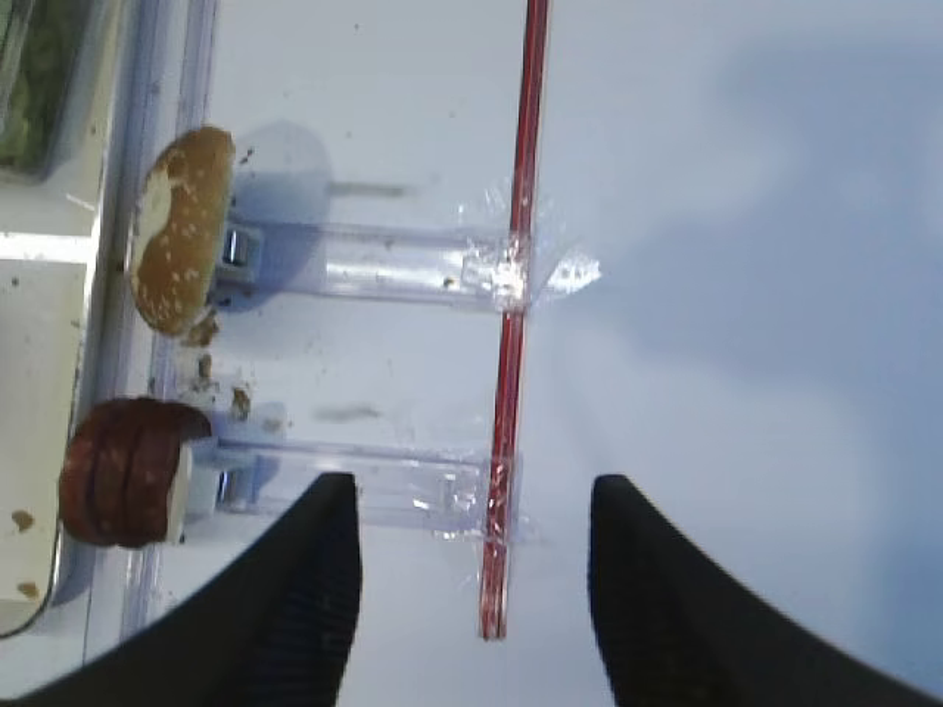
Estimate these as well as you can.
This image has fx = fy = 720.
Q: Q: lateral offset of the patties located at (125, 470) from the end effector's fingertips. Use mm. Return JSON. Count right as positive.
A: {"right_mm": -137}
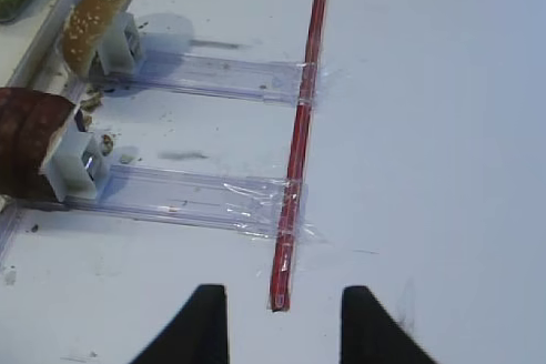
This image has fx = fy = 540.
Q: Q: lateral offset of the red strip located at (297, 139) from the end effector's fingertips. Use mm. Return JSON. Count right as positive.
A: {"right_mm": 11}
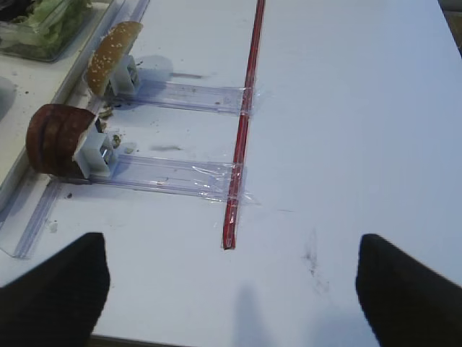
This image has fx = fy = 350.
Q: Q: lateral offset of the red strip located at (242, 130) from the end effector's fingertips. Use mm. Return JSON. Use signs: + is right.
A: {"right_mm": 12}
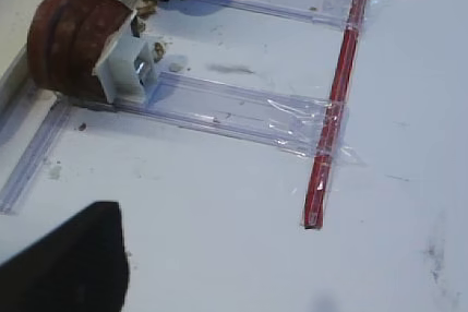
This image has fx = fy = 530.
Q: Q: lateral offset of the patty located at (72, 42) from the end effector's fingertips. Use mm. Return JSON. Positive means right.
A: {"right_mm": -129}
